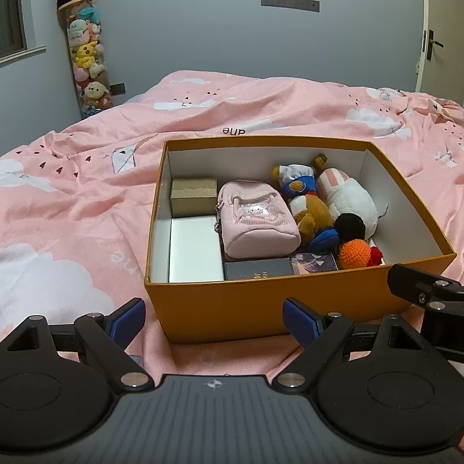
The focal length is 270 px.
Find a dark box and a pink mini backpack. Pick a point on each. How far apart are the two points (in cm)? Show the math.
Dark box: pixel (259, 268), depth ≈ 28.7 cm
Pink mini backpack: pixel (257, 220), depth ≈ 29.8 cm
Offset across the image ≈ 5.4 cm
Depth offset = 29.8 − 28.7 = 1.1 cm
Straight-line distance = √(offset across the image² + depth offset²) = √(5.4² + 1.1²) = 5.5 cm
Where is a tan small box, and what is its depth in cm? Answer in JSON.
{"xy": [194, 196], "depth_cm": 33.0}
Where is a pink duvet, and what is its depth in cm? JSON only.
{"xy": [52, 214], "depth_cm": 31.4}
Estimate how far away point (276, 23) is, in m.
1.374
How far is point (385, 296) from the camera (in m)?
0.220
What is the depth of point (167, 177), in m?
0.325
